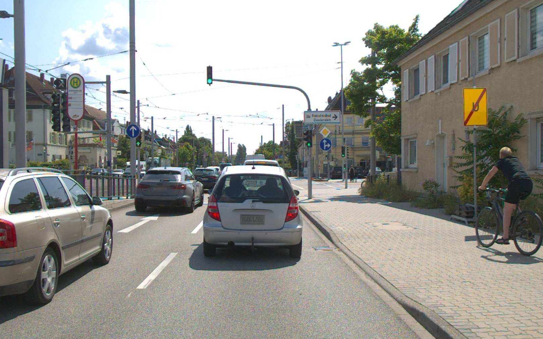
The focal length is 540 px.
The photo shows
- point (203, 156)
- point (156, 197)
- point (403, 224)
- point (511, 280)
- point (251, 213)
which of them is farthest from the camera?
point (203, 156)

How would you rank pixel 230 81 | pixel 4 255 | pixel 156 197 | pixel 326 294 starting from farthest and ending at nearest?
1. pixel 230 81
2. pixel 156 197
3. pixel 326 294
4. pixel 4 255

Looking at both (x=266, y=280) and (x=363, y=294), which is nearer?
(x=363, y=294)

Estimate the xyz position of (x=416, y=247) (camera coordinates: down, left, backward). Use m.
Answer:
(1.40, -2.73, -10.26)

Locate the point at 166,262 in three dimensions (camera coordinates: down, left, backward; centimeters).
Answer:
(144, 171, -871)

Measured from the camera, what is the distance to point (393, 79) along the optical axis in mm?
30667

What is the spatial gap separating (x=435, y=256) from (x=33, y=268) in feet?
21.1

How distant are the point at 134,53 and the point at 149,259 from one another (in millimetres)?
16722

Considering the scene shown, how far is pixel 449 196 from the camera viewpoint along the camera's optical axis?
61.5 ft

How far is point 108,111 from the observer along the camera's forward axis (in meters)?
20.2

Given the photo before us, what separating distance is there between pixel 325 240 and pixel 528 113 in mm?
6874

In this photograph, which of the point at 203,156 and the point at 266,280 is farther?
the point at 203,156

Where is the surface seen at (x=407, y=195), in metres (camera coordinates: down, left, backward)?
(0.99, -5.43, -21.78)

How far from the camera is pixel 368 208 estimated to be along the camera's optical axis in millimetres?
18331

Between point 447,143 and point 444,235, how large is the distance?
9.28m

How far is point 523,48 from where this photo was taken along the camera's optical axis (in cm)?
1495

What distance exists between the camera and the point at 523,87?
48.8 feet

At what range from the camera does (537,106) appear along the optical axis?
1419 cm

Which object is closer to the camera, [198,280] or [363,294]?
[363,294]

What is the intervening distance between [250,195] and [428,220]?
6577mm

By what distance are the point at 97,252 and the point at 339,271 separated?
3678 mm

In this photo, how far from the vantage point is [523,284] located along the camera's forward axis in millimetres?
6891

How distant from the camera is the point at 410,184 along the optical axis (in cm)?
2420
